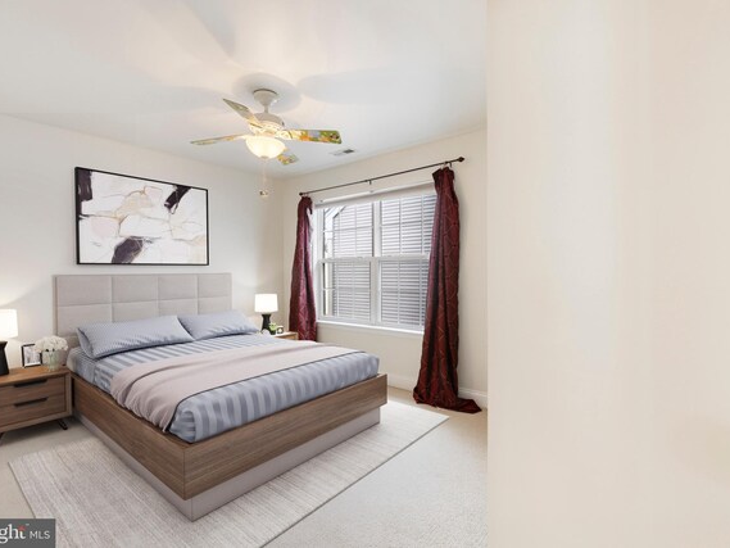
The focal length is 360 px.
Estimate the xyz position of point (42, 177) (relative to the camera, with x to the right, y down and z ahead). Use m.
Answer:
(-2.80, -0.84, 3.20)

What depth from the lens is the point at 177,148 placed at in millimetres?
3774

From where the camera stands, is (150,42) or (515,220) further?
(150,42)

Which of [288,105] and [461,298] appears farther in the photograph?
[461,298]

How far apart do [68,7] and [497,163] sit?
229 centimetres

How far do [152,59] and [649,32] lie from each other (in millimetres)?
2556

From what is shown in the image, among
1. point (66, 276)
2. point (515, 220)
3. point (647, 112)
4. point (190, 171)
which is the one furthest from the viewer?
point (190, 171)

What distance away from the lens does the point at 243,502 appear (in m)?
2.03

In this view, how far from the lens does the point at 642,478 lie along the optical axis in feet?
1.75

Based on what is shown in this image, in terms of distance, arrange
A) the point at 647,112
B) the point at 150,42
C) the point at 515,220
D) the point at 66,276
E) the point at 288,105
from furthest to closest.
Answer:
1. the point at 66,276
2. the point at 288,105
3. the point at 150,42
4. the point at 515,220
5. the point at 647,112

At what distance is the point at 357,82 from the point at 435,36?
65cm

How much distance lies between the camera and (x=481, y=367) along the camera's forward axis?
3348 mm

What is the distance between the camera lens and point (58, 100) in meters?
2.74

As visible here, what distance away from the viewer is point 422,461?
2.43m

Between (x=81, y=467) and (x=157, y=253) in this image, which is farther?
(x=157, y=253)

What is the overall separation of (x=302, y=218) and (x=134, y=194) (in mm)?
1825

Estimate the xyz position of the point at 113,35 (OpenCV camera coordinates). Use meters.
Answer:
(-1.36, -1.29, 1.97)

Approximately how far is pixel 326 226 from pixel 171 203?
1.83 metres

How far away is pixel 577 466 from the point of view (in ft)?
1.96

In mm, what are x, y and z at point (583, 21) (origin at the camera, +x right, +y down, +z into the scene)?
(368, -425, 585)

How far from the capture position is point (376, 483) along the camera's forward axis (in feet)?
7.17

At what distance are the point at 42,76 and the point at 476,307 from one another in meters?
3.69

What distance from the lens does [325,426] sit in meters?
2.55
